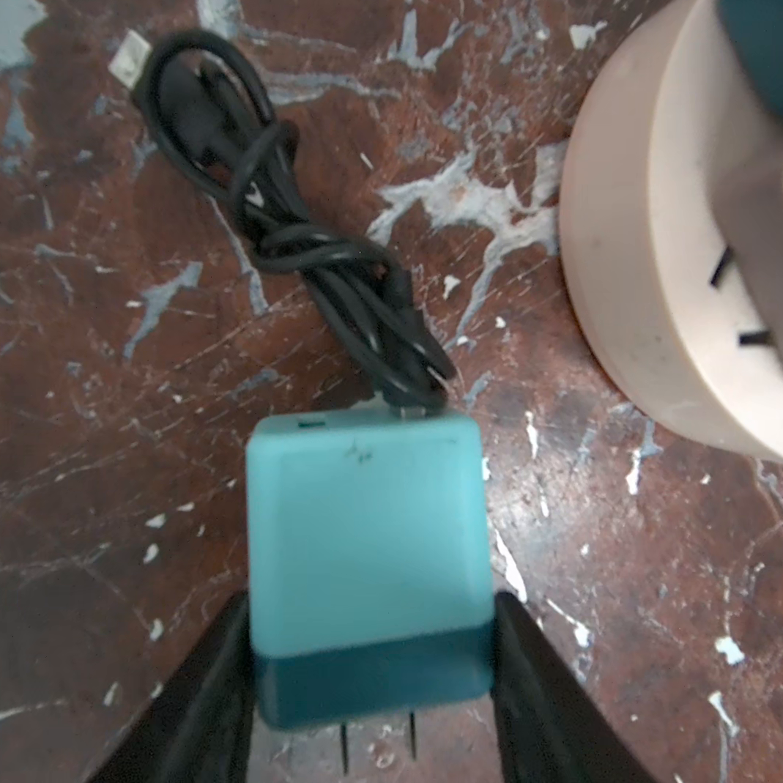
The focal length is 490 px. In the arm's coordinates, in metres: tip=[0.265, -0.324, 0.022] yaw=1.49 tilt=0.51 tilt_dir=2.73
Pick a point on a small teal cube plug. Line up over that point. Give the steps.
Small teal cube plug: pixel (362, 529)
Where the gripper would land: (373, 620)
Error right in the image ~ -0.005 m
Error up in the image ~ 0.023 m
Image right, in the arm's axes = (cos(yaw), sin(yaw)) = (cos(1.49), sin(1.49)) = (0.081, 0.997)
Image up, in the arm's axes = (-sin(yaw), cos(yaw)) = (-0.997, 0.081)
Move = error right * image right + error up * image up = -0.005 * (0.081, 0.997) + 0.023 * (-0.997, 0.081) = (-0.023, -0.003) m
Target = tip + move = (0.265, -0.324) + (-0.023, -0.003) = (0.242, -0.327) m
Distance to move = sqrt((-0.023)**2 + (-0.003)**2) = 0.023 m
Already lined up (within 0.02 m)? 0.023 >= 0.02, so no
